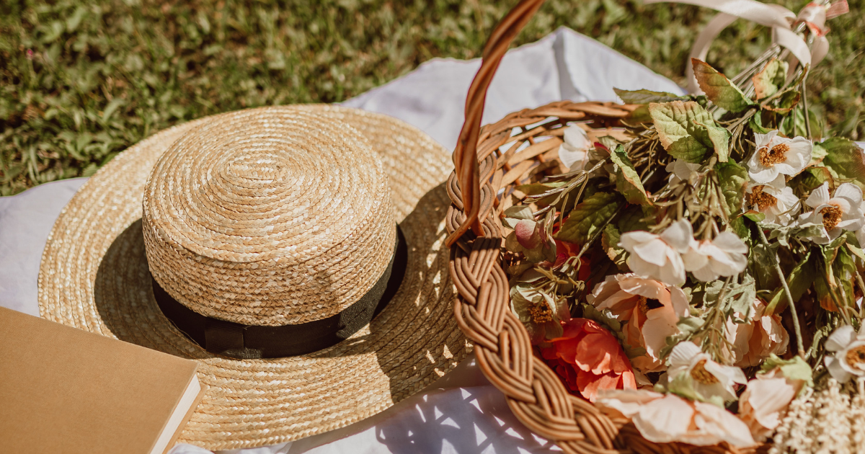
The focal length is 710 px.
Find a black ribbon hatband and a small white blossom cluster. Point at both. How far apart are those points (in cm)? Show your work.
Black ribbon hatband: pixel (285, 334), depth ≈ 55.7 cm
Small white blossom cluster: pixel (684, 254), depth ≈ 42.3 cm
Gap in the image plane ≈ 27.4 cm
Depth gap = 55.7 - 42.3 = 13.4 cm
Straight-line distance = sqrt(gap in the image plane^2 + depth gap^2) = sqrt(27.4^2 + 13.4^2) = 30.5 cm
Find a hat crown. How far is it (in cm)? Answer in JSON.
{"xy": [269, 217], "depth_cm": 51.9}
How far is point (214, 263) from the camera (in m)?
0.503
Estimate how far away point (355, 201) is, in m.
0.539
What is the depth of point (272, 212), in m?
0.521
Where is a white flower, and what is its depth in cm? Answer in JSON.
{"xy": [675, 419], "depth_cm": 41.3}
